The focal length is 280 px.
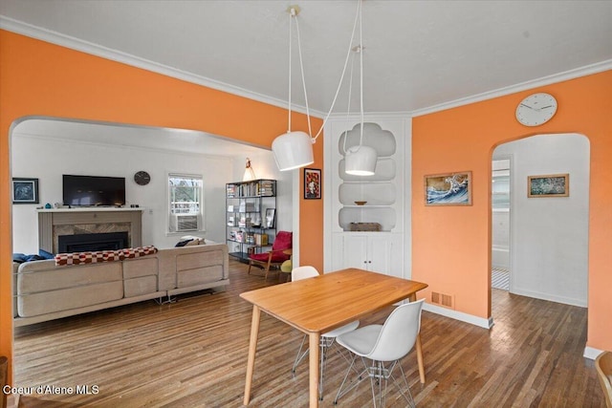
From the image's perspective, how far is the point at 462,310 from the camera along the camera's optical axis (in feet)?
10.9

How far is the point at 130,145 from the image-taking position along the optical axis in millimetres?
5898

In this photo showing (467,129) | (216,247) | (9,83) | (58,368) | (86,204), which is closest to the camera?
(9,83)

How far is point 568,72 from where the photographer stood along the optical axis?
258cm

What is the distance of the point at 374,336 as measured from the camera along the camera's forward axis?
6.59ft

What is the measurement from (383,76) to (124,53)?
2.30 m

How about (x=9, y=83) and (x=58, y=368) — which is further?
(x=58, y=368)

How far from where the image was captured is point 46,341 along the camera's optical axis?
2.76m

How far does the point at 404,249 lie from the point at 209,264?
9.24ft

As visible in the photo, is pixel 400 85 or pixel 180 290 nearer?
pixel 400 85

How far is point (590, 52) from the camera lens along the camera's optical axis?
2.25 meters

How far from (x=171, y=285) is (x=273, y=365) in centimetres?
216

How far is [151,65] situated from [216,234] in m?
5.38

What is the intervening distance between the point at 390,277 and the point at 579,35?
230 cm

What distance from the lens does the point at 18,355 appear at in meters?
2.49

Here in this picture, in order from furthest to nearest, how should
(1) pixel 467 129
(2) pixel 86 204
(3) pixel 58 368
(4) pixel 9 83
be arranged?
(2) pixel 86 204 > (1) pixel 467 129 > (3) pixel 58 368 > (4) pixel 9 83

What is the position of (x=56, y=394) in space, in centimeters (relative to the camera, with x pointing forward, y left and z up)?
(203, 182, -139)

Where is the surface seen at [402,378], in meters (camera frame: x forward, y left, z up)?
(2.20, -0.76, -1.39)

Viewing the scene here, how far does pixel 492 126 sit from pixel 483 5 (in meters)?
1.76

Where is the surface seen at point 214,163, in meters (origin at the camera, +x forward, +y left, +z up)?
(7.27, 2.39, 1.05)

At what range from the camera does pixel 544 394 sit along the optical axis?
6.64ft

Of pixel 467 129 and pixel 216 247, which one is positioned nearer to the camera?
pixel 467 129

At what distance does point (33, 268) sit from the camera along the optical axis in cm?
290
